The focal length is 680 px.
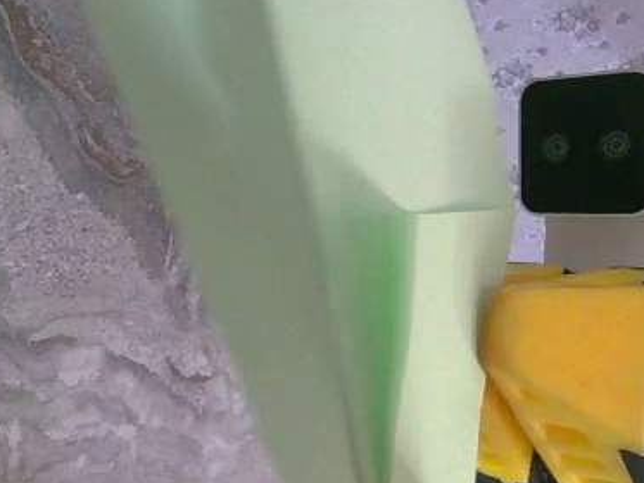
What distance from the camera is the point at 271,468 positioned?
16.45 inches

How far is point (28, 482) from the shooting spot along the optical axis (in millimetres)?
245

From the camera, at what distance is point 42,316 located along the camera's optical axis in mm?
254

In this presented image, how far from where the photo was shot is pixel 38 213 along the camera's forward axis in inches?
9.95

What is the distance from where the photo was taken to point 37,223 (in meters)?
0.25

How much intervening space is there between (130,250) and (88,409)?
0.07m

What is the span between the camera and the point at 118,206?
0.955 feet

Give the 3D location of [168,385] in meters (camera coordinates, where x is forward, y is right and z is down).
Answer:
(0.322, -0.071, 0.068)

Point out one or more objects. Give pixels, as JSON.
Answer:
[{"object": "paper", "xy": [309, 192]}]

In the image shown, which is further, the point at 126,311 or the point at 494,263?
the point at 126,311

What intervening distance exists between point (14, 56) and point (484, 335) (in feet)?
0.64

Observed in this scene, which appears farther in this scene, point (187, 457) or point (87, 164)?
point (187, 457)

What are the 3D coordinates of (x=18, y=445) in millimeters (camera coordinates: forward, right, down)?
(242, -105, 71)

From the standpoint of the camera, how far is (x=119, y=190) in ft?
0.96

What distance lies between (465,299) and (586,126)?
105 mm

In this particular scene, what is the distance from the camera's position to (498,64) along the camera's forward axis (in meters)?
0.71

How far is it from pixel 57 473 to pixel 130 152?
13.1 cm

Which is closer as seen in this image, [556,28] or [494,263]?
[494,263]
